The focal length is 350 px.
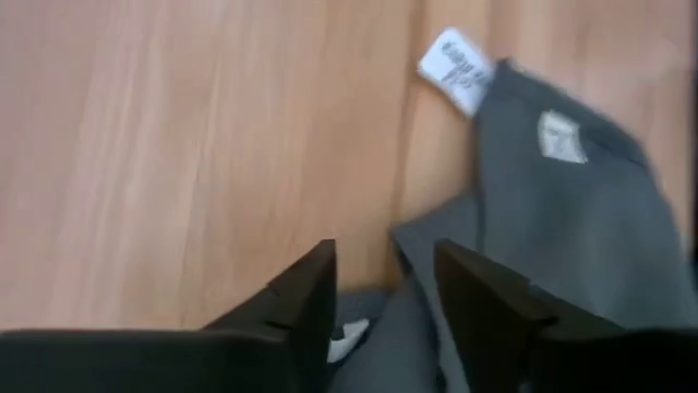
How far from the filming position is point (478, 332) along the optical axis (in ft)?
0.256

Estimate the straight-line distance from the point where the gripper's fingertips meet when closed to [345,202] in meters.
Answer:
0.065

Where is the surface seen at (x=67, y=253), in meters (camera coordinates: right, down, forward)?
(-0.110, 0.021, 0.135)

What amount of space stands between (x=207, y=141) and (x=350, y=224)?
0.244 ft

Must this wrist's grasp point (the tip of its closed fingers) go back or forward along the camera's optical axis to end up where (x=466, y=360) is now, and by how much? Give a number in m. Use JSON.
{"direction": "back", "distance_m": 0.024}

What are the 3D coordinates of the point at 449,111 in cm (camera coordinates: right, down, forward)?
(5.3, -4.8, 19.1)

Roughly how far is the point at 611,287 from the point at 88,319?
0.760 ft

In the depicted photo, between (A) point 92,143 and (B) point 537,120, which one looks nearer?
(A) point 92,143

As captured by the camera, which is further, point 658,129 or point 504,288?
point 658,129

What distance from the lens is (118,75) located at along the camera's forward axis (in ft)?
0.468

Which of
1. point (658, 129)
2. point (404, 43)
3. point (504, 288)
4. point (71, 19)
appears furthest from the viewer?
point (658, 129)

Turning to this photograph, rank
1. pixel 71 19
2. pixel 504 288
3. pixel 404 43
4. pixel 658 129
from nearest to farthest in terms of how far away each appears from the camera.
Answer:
pixel 504 288
pixel 71 19
pixel 404 43
pixel 658 129

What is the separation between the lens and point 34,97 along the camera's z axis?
13.4cm

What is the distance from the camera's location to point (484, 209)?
165mm

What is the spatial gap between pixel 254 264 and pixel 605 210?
0.567ft

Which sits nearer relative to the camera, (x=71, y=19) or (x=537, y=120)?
(x=71, y=19)

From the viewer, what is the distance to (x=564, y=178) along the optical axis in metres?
0.180

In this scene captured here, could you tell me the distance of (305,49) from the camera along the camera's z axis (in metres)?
0.168

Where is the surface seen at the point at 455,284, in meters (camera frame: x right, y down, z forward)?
(0.026, 0.022, 0.090)

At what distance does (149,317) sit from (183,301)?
0.014 m

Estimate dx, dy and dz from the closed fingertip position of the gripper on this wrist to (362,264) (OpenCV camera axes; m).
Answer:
(-0.005, 0.013, 0.063)

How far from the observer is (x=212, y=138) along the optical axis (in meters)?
0.153

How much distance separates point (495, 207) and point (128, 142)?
0.163 metres

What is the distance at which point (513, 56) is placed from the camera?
207 millimetres

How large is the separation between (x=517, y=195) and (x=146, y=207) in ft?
0.549

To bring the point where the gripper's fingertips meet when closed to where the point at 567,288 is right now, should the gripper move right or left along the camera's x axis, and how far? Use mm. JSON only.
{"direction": "right", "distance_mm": 89}

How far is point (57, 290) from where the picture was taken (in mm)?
134
